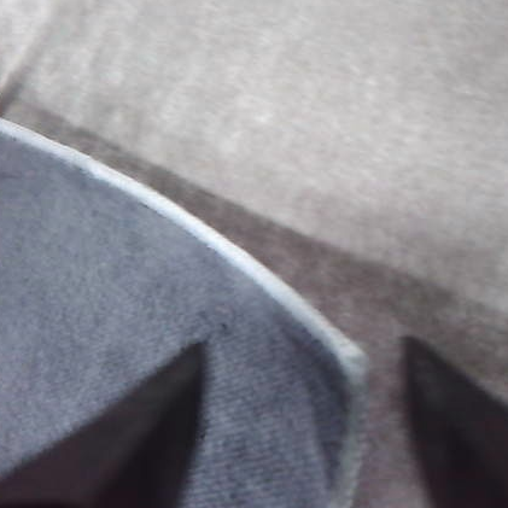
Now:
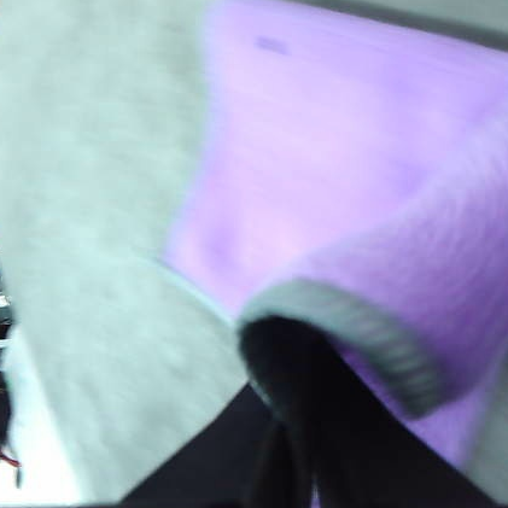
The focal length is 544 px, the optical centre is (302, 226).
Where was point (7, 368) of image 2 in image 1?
out of view
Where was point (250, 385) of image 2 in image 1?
on the gripper
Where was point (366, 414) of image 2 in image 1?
on the gripper
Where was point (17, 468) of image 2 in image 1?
out of view
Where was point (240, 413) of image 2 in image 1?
on the gripper
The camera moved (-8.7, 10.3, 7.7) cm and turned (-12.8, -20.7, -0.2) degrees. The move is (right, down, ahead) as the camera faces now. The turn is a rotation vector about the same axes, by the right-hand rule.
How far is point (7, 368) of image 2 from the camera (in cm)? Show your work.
In image 1: out of view, so can't triangulate
Depth ≈ 43.8 cm
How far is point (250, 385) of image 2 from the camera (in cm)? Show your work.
In image 1: it moves with the camera, so can't triangulate
Depth ≈ 10.0 cm
